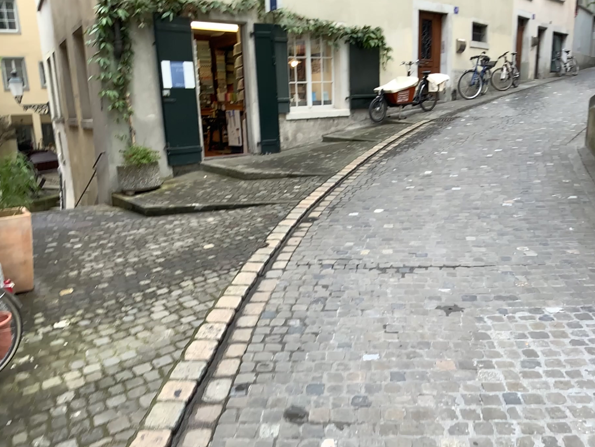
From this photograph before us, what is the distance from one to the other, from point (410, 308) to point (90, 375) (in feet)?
6.38

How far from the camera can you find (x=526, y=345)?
281cm

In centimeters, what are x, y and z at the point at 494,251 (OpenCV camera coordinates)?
(158, 23, 420)

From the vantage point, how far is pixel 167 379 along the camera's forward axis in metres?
2.69

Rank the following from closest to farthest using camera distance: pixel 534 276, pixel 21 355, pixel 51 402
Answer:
pixel 51 402
pixel 21 355
pixel 534 276

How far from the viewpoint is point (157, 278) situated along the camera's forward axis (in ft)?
13.6

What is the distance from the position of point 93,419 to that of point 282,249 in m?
2.53

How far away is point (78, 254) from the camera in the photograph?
16.3ft

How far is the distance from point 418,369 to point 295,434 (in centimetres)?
77

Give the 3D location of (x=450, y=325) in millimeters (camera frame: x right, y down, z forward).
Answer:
(906, 605, 3106)

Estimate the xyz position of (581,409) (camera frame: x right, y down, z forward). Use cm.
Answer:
(124, 81, 229)

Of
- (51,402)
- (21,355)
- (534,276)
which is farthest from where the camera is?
(534,276)

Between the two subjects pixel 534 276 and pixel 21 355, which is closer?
pixel 21 355

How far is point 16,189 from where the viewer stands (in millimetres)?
4176

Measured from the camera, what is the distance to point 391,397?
2.48 meters

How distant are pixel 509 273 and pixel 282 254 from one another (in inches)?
72.9

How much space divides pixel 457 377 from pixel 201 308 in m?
1.73

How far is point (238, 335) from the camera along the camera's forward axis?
3187 mm

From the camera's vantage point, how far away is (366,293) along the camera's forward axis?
3659 millimetres

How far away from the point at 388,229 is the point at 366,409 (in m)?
2.76

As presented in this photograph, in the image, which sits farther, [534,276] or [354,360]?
[534,276]

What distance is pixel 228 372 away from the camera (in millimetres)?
2793
